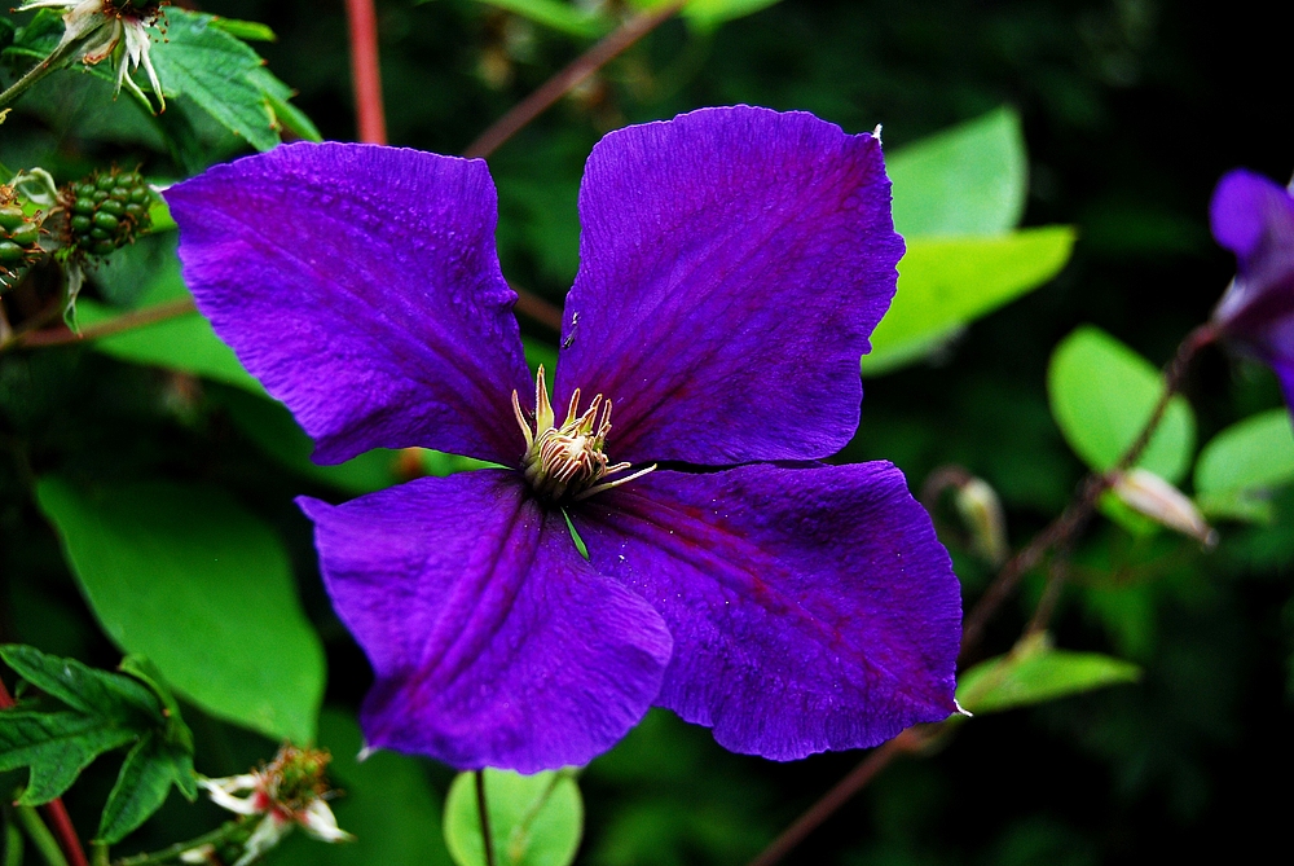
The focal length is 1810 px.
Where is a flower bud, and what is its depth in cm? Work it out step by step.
Pixel: (1162, 504)
Edges: (1118, 475), (1217, 539)
Apparent size = √((1217 - 1118)² + (539 - 475)²) = 118 px
Actual size ≈ 2.2 cm
Depth = focal length × actual size / apparent size = 1810 × 2.2 / 118 = 33.7 cm
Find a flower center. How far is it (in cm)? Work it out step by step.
Pixel: (568, 449)
Edges: (515, 391), (599, 492)
Apparent size = √((599 - 515)² + (492 - 391)²) = 131 px
Actual size ≈ 1.7 cm
Depth = focal length × actual size / apparent size = 1810 × 1.7 / 131 = 23.5 cm
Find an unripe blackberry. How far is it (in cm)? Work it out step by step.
Pixel: (106, 211)
Edges: (67, 242), (142, 181)
Apparent size = √((142 - 67)² + (242 - 181)²) = 97 px
Actual size ≈ 1.2 cm
Depth = focal length × actual size / apparent size = 1810 × 1.2 / 97 = 22.4 cm
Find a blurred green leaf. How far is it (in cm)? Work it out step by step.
Pixel: (196, 597)
Edges: (45, 478), (315, 711)
Apparent size = √((315 - 45)² + (711 - 478)²) = 357 px
Actual size ≈ 5.4 cm
Depth = focal length × actual size / apparent size = 1810 × 5.4 / 357 = 27.4 cm
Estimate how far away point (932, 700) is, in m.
0.215
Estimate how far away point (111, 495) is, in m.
0.288
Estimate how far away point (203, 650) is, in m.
0.268
